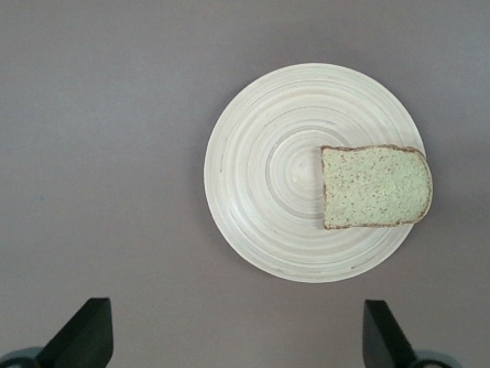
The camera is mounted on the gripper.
how far do the fingers have to go forward to get to the bread
Reply in plain English.
I'd say 41.3 cm.
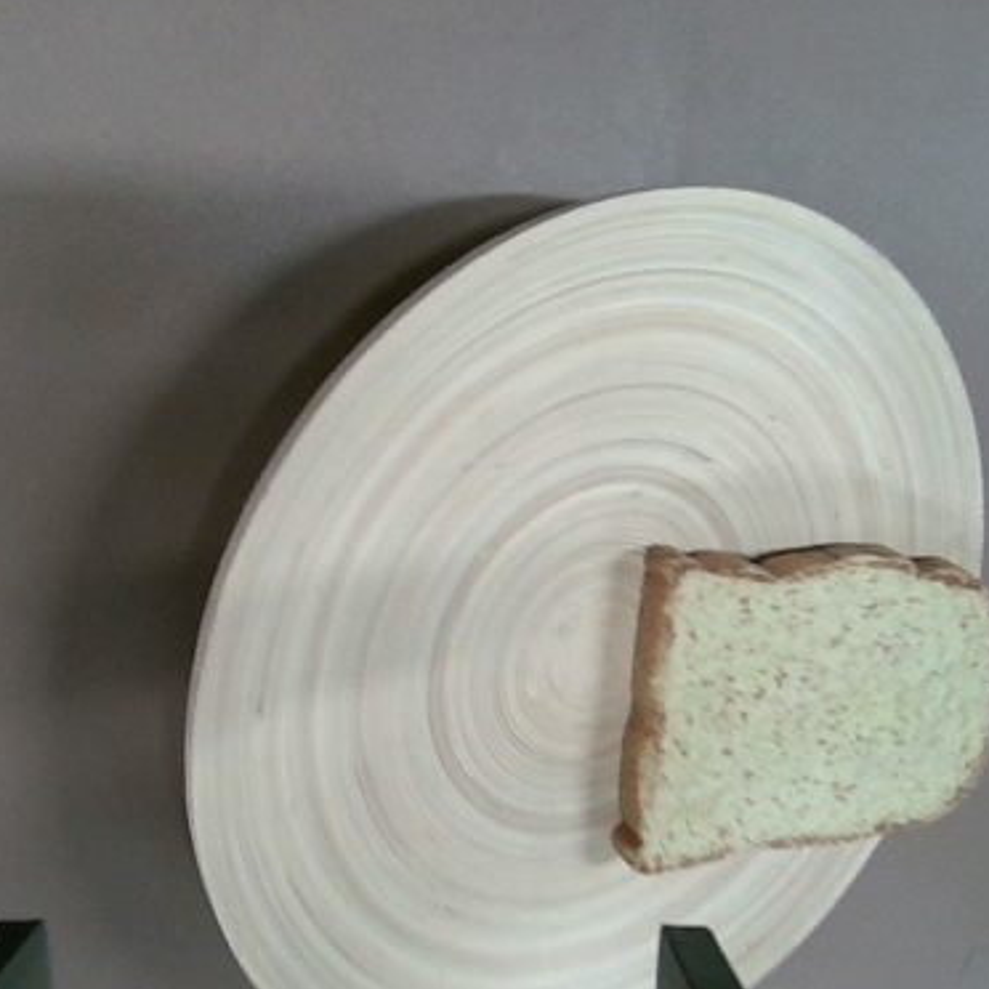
how far do the fingers have to go forward to get to the bread
Reply in plain English.
I'd say 20.7 cm.
